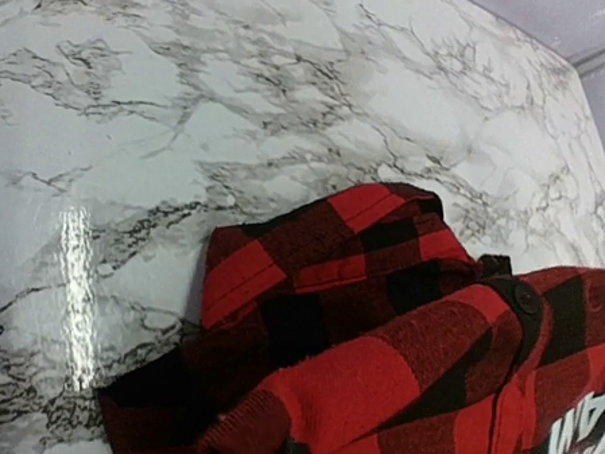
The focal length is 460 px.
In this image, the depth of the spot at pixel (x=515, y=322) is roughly 6 inches.
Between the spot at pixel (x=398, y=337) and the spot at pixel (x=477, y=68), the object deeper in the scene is the spot at pixel (x=477, y=68).
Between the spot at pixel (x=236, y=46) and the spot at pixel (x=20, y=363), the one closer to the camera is the spot at pixel (x=20, y=363).
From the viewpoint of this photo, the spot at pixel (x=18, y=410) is 5 inches away.
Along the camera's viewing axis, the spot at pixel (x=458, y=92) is 14 inches out.
